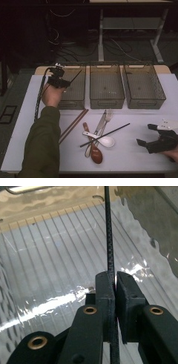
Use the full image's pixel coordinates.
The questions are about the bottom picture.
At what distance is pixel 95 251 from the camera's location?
0.191 m

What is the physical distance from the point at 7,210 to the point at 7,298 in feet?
0.353

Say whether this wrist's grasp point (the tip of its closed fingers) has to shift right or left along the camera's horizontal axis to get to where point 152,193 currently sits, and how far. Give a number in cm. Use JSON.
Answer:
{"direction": "right", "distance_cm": 4.2}

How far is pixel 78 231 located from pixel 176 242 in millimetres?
113

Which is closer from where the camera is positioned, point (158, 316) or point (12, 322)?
point (158, 316)

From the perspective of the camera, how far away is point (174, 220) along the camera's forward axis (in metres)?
0.130

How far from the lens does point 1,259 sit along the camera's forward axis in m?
0.182

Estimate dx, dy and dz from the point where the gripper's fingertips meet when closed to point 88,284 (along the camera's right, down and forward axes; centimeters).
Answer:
(-1.7, 0.3, 6.2)

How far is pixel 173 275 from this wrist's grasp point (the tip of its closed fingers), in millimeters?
79

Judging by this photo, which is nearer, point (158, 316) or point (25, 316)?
point (158, 316)

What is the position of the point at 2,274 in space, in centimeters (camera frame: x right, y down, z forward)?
(-8.4, 0.0, 16.2)

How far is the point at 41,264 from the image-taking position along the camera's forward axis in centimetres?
18.1

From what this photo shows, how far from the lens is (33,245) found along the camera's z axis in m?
0.191

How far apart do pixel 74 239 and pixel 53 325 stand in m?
0.102

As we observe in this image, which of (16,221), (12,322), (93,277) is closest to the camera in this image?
(12,322)

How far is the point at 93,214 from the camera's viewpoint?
0.214 metres

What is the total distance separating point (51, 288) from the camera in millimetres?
171

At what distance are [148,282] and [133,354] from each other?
0.254ft

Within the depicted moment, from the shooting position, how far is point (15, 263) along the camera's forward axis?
18.1 cm

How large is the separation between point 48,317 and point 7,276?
6.4cm

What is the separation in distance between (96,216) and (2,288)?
0.141 metres

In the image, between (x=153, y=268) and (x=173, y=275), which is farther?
(x=153, y=268)

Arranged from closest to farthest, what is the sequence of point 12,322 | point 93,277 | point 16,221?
point 12,322 < point 93,277 < point 16,221

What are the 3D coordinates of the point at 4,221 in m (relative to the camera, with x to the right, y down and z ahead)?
(-0.101, -0.064, 0.199)

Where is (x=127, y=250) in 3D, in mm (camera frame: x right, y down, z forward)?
(48, -29, 194)

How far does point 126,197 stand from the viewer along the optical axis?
0.184 meters

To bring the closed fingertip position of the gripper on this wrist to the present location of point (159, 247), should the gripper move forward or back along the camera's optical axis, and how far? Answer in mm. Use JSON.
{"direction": "forward", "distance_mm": 47}
